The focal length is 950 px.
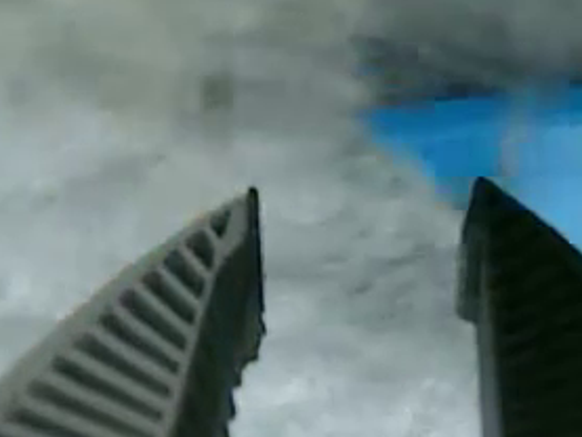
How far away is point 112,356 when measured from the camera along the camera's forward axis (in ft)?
0.326

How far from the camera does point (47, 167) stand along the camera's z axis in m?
0.127

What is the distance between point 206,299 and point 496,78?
0.050 meters

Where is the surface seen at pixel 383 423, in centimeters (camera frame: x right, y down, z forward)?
(1.6, 3.6, 17.2)

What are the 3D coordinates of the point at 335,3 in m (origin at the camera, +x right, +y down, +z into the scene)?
(0.005, -0.026, 0.114)

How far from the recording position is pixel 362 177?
134 mm

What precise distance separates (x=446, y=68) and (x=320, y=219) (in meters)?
0.030

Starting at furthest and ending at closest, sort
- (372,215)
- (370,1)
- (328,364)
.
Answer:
1. (328,364)
2. (372,215)
3. (370,1)

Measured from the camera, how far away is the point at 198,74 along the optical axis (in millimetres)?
119

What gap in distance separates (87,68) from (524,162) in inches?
2.37

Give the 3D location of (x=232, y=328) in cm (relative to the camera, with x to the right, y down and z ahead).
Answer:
(-0.7, 1.3, 11.4)

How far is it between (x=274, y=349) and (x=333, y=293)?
0.049 ft

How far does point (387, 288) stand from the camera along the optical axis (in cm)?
15.0

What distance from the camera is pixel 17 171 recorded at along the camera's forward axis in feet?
0.416

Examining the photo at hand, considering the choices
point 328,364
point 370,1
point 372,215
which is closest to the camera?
point 370,1

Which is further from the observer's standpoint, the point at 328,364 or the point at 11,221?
the point at 328,364

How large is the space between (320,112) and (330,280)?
3.2 cm

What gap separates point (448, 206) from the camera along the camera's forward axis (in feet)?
0.457

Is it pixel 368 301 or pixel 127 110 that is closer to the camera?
pixel 127 110

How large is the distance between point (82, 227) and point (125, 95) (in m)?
0.023

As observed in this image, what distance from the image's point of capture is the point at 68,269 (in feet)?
0.457

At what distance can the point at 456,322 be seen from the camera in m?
0.157
